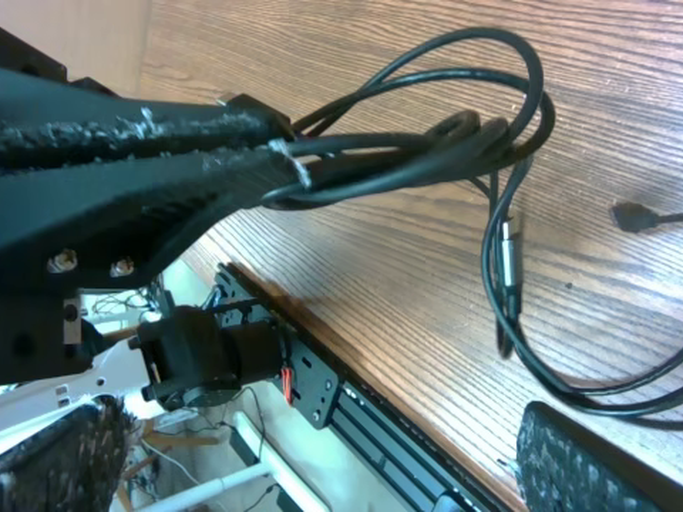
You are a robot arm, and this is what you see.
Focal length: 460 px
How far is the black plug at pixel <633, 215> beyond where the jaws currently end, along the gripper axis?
Roughly 199 mm.
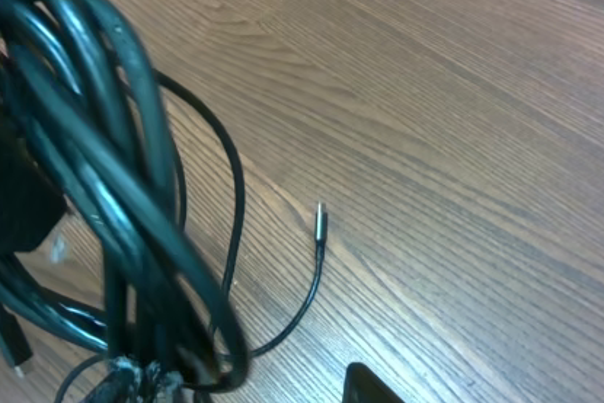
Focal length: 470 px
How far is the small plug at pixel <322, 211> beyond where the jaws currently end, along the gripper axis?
Roughly 281 mm.
